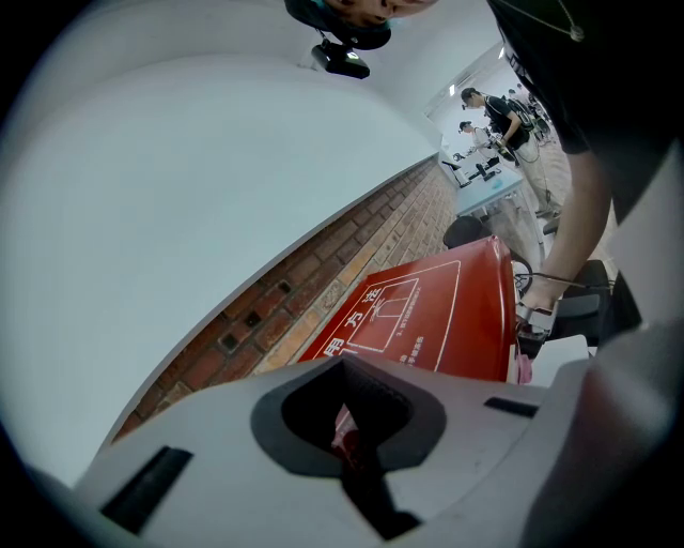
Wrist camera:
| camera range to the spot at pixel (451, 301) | 0.112 m. |
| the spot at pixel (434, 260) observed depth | 0.156 m. |
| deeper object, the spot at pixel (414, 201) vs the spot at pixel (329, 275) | The spot at pixel (414, 201). |
